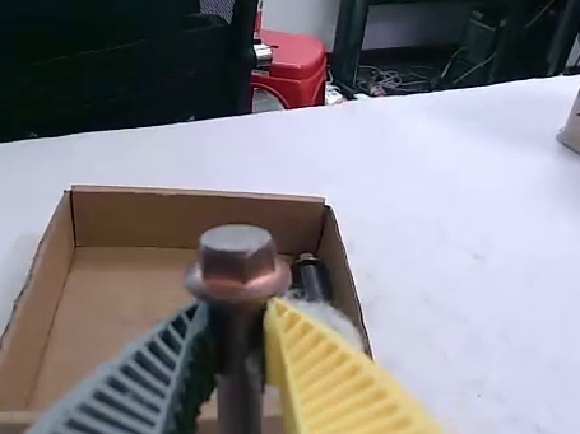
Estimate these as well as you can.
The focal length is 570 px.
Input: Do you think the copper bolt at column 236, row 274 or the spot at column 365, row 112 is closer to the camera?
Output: Looks like the copper bolt at column 236, row 274.
